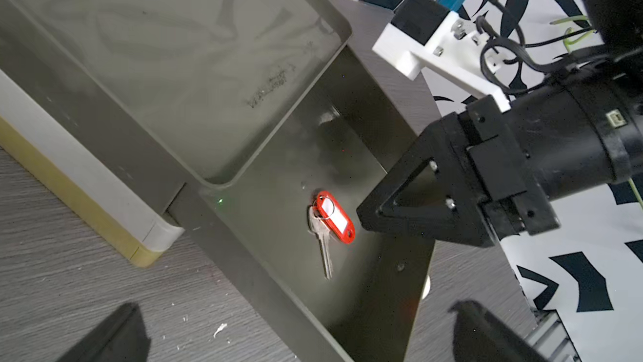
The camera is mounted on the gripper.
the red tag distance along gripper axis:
15.4cm.
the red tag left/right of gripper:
Right.
